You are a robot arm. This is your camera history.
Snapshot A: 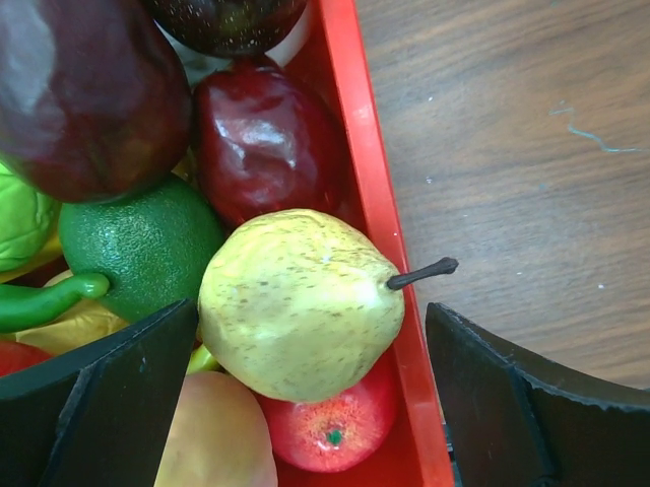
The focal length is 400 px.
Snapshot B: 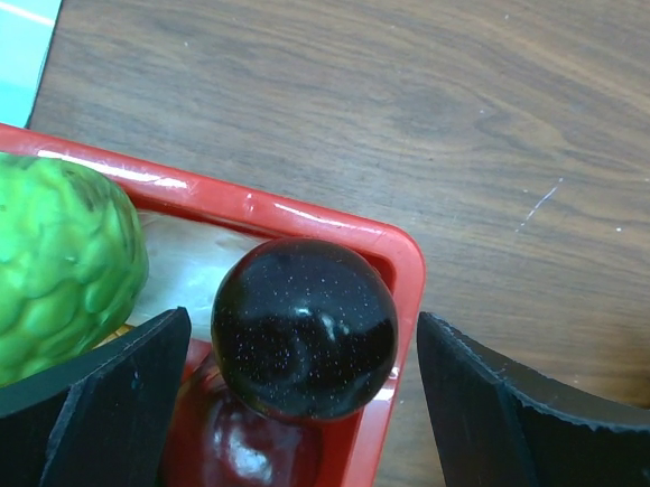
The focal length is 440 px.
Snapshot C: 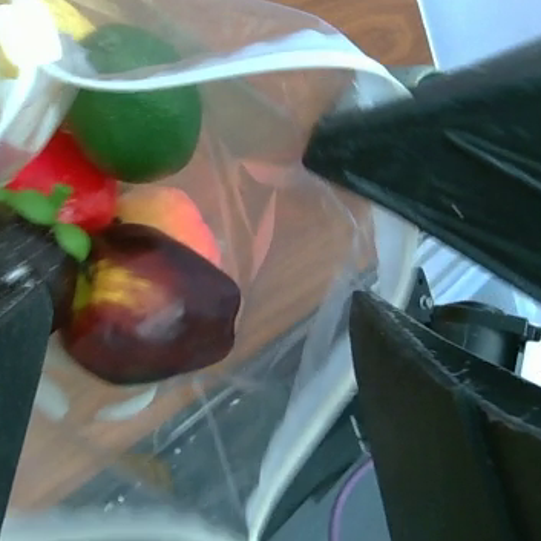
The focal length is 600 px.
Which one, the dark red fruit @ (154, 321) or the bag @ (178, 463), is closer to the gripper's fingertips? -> The dark red fruit
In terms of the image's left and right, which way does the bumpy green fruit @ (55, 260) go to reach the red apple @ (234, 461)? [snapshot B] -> Right
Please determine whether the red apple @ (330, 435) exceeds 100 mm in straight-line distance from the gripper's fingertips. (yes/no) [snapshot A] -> No
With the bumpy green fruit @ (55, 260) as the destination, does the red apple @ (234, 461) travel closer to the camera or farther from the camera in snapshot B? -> Closer
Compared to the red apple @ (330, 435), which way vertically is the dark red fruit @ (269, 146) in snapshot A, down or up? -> Up
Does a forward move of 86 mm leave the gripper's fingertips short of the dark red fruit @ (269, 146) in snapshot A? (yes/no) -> No
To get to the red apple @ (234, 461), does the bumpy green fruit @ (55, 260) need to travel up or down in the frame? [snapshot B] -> Down
